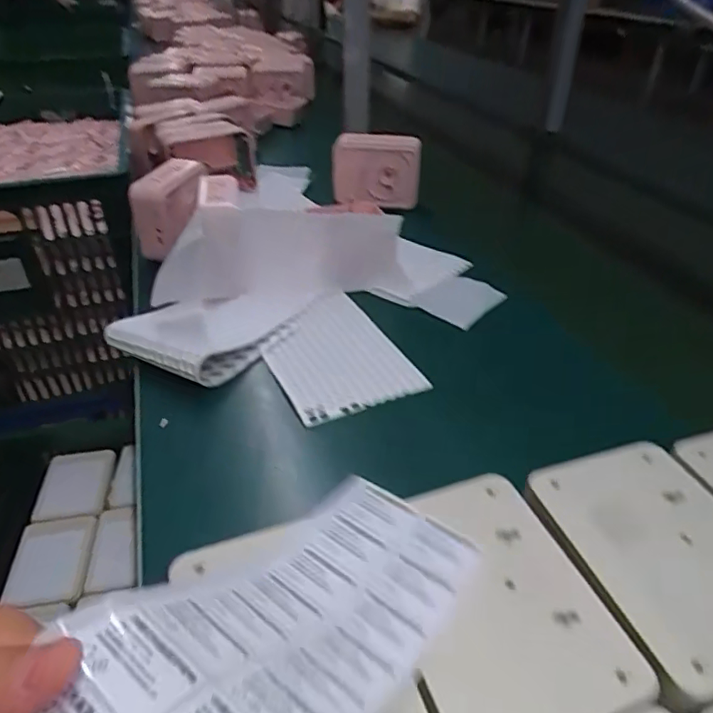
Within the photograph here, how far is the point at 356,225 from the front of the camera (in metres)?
0.59

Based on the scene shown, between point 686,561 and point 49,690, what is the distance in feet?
1.01

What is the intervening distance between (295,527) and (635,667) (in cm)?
18.3

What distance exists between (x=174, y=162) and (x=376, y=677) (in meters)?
0.62

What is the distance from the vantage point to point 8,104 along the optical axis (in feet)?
4.24

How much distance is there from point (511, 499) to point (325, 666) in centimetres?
16.1

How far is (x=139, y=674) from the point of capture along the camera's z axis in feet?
0.59

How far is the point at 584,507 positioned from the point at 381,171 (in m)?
0.59

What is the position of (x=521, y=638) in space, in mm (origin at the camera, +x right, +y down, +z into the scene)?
(81, 140, 273)

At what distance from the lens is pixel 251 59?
1.25 m

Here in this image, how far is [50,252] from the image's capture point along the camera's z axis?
2.745 feet

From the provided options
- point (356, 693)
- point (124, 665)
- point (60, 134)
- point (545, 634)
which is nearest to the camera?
point (124, 665)

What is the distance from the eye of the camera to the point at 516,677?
258 mm

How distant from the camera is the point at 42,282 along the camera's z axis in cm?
85.4

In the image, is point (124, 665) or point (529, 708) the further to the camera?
point (529, 708)

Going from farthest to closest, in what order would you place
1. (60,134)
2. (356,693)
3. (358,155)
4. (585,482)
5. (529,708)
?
(60,134) → (358,155) → (585,482) → (529,708) → (356,693)

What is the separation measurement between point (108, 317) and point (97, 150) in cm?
33.7

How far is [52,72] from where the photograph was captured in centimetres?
125.1

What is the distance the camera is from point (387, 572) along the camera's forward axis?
29.9 cm

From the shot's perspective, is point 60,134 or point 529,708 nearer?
point 529,708

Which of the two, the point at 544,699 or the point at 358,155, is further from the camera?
the point at 358,155

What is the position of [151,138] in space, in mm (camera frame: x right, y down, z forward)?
(-316, -336, 852)

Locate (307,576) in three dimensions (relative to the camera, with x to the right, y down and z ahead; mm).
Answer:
(-26, 114, 286)
